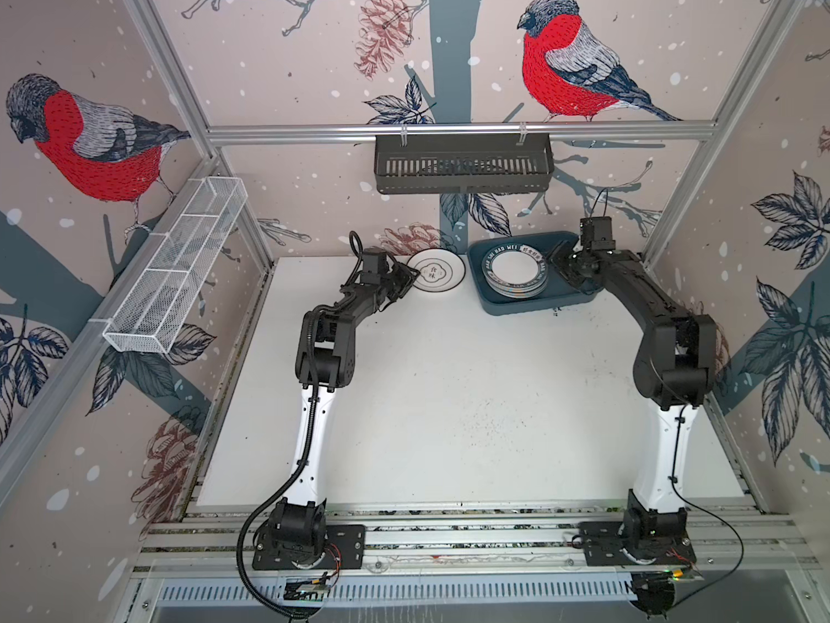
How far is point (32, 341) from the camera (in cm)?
56.5
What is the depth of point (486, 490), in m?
0.820
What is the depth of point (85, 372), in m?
0.591
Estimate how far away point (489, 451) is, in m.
0.864
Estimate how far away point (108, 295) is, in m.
0.674
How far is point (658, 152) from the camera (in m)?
1.001
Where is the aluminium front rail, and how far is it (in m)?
(401, 541), 0.757 m
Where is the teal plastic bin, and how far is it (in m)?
(493, 302), 1.076 m
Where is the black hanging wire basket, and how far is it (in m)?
(437, 164), 1.075 m
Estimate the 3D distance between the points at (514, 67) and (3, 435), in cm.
105.6
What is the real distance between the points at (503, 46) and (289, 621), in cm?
115.1
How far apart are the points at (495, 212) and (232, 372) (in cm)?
83.5
